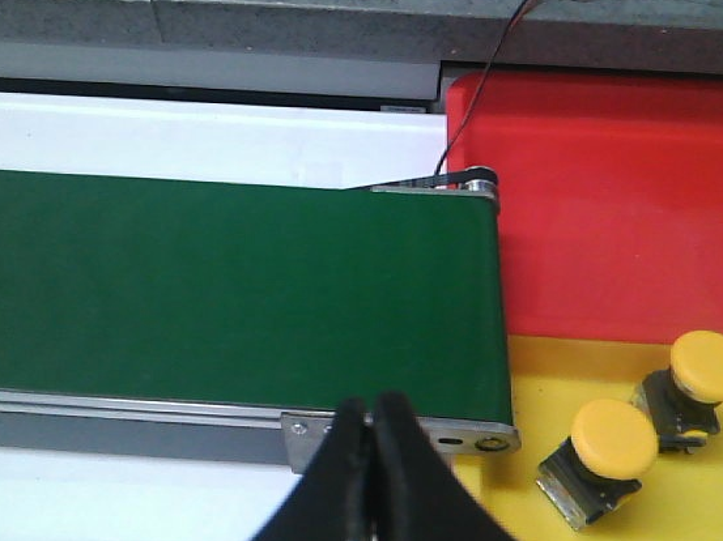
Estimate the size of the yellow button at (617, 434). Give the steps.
Real span ≈ 3.8 cm
Edge pixels: (586, 466), (641, 411)
Span in pixels = √((641 − 586)² + (466 − 411)²) = 78 px
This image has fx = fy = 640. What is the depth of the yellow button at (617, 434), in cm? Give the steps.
Depth = focal length × real span / span in pixels = 640 × 3.8 / 78 = 31.2 cm
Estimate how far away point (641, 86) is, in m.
0.52
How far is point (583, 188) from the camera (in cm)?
49.8
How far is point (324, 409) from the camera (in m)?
0.31
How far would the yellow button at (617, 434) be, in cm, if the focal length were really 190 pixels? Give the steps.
Depth = focal length × real span / span in pixels = 190 × 3.8 / 78 = 9.3 cm
